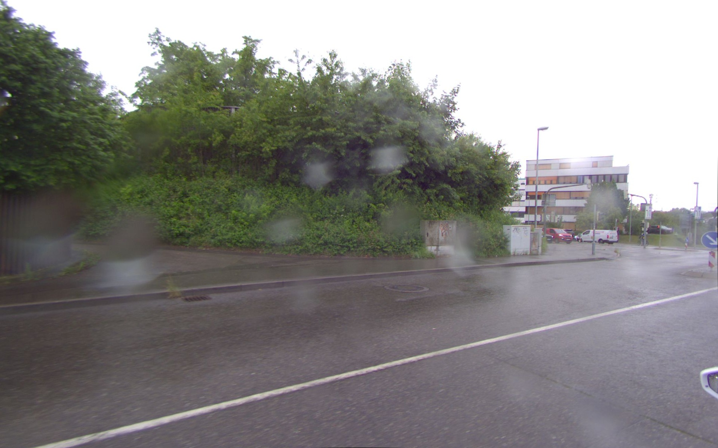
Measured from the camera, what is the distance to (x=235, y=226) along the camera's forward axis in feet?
46.0

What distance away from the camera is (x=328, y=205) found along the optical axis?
16036mm

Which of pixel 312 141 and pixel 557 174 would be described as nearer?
pixel 312 141

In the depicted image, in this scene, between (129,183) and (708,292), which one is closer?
(708,292)

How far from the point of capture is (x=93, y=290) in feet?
21.5

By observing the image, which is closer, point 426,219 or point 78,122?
point 78,122

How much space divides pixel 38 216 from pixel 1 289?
169cm

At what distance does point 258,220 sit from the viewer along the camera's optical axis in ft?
47.7

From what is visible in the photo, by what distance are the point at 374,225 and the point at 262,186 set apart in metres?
5.40

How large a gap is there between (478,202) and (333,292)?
13.3 meters

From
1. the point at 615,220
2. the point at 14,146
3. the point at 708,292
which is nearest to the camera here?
the point at 14,146

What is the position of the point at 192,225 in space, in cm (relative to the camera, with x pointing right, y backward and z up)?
(-651, -1420, 4)

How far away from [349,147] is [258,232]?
5.79 metres

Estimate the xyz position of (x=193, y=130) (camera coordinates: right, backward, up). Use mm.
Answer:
(-7581, -16632, 4176)

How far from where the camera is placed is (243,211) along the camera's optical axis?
47.8 ft

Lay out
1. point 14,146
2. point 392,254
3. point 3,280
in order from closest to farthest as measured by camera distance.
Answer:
point 3,280 < point 14,146 < point 392,254

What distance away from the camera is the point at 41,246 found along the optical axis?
8517 millimetres

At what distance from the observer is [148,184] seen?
622 inches

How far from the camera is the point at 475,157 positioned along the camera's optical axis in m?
22.4

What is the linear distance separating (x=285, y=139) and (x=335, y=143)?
2.17 m

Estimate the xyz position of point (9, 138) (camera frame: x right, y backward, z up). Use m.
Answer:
(-7.38, -7.72, 1.79)

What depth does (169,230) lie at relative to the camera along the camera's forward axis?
13896mm

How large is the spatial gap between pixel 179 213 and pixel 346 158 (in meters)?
7.38
